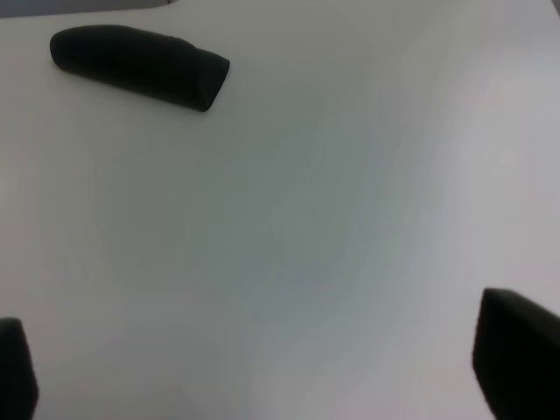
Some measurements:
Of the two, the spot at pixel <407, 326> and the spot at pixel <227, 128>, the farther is the spot at pixel <227, 128>.
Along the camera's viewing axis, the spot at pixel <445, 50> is 22.3 inches out.
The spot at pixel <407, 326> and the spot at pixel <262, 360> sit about 4.3 inches from each other.
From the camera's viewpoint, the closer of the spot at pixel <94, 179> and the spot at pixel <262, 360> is the spot at pixel <262, 360>.
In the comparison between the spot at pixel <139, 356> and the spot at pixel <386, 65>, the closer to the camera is the spot at pixel <139, 356>.
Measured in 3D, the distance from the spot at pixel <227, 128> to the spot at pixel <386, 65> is 7.1 inches.
